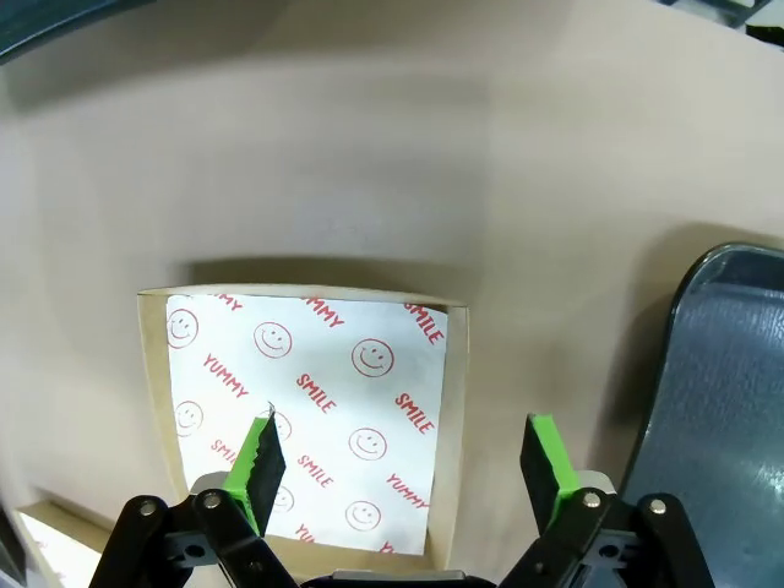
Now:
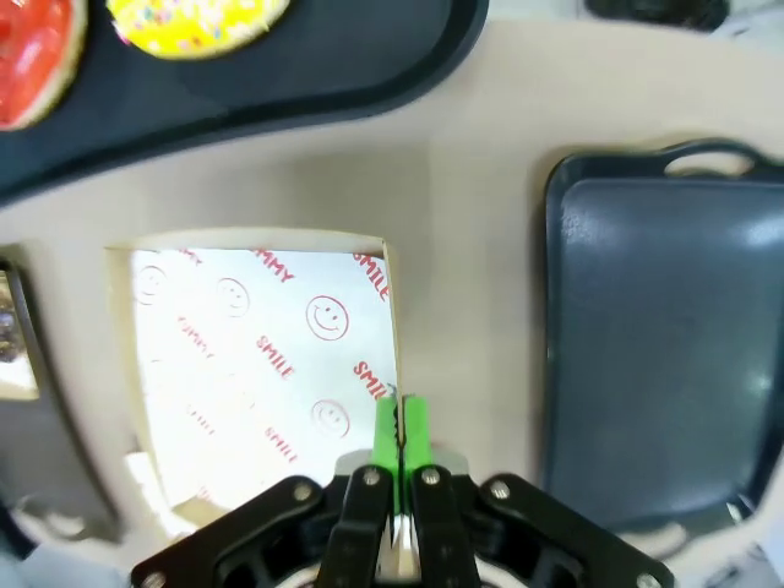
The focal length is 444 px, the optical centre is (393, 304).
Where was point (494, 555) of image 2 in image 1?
on the gripper
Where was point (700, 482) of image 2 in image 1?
out of view
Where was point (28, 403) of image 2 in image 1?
out of view
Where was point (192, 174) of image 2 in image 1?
[105, 165]
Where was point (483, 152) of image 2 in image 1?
[577, 207]
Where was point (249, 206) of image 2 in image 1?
[174, 229]
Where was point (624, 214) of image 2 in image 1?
[752, 342]
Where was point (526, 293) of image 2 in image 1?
[590, 441]
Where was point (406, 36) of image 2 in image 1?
out of view
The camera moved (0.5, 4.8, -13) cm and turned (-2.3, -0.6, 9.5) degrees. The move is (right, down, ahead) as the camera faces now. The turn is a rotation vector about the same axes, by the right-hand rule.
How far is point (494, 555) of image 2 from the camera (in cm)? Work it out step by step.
Match in image 1: it moves with the camera, so can't triangulate
Estimated depth ~ 11.1 cm
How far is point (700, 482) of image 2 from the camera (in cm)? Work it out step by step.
Match in image 1: out of view, so can't triangulate
Estimated depth ~ 35.9 cm
